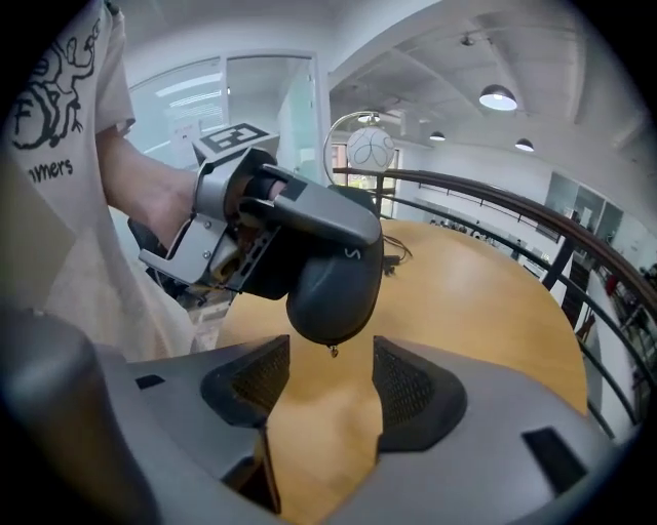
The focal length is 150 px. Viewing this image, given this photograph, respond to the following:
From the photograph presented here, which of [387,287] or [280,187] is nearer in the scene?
[280,187]

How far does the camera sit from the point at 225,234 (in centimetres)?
11.3

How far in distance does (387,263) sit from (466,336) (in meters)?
0.251

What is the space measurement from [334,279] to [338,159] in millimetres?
5585

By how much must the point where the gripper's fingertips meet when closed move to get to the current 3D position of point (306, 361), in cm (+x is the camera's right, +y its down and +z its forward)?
(-3.0, 10.1, 11.2)

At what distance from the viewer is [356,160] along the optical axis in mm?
361

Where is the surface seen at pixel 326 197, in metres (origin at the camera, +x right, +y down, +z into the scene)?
(-0.002, -0.051, 0.116)

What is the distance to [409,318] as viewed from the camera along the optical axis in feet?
0.894

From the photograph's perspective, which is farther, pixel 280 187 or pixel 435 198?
pixel 435 198

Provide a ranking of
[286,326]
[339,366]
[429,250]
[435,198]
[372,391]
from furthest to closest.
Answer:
1. [435,198]
2. [429,250]
3. [286,326]
4. [339,366]
5. [372,391]

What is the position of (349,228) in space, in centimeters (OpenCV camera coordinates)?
(1.5, -2.6, 11.5)

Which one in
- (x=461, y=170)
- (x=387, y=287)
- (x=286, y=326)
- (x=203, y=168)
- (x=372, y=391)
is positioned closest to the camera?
(x=203, y=168)

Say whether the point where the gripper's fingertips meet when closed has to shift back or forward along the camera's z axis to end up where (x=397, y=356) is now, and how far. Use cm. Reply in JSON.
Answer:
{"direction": "back", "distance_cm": 5.3}

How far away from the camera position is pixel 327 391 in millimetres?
180

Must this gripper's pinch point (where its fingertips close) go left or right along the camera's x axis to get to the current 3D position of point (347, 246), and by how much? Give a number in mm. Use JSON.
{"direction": "right", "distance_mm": 21}

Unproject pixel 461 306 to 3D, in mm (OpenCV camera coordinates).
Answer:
(291, 96, 278)

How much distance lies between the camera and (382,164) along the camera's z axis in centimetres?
35.5

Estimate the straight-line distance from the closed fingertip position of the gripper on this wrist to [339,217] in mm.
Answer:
89

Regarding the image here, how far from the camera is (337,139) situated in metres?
3.778

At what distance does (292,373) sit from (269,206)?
22.9 cm

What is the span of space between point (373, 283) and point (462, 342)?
25.7cm

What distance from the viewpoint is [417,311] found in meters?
0.283

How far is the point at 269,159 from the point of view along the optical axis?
0.115 meters

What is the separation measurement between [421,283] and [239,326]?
0.417 metres

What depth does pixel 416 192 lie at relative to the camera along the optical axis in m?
5.314

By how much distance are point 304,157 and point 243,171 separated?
226.5cm

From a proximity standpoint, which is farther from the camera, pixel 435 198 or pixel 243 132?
pixel 435 198
